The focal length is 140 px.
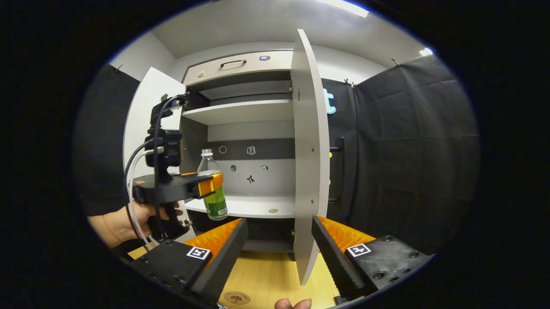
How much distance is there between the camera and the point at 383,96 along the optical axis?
0.715 m

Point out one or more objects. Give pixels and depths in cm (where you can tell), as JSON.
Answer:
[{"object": "bottle", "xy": [216, 205]}, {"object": "wooden table", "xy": [266, 274]}, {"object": "cabinet", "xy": [245, 128], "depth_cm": 71.6}, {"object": "dark handle", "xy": [233, 63], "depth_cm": 43.1}, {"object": "round coaster", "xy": [236, 298]}]

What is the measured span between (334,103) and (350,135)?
0.347 meters

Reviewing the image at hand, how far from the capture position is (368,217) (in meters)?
0.860

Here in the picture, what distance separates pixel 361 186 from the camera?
3.270 feet

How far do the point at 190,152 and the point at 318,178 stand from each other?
599 mm

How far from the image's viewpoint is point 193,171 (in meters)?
0.583

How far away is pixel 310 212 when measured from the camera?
228 mm

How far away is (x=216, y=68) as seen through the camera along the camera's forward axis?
17.07 inches

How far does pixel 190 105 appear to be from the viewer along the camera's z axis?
0.515 meters

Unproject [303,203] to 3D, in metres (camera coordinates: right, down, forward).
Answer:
(0.064, 0.120, 0.299)

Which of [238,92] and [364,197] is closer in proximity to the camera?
[238,92]

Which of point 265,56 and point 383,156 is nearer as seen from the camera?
point 265,56

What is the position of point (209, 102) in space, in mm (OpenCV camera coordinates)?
(-399, -380, 698)

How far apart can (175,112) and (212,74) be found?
0.233 metres

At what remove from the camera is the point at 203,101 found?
0.630 meters

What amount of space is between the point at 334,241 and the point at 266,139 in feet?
2.183
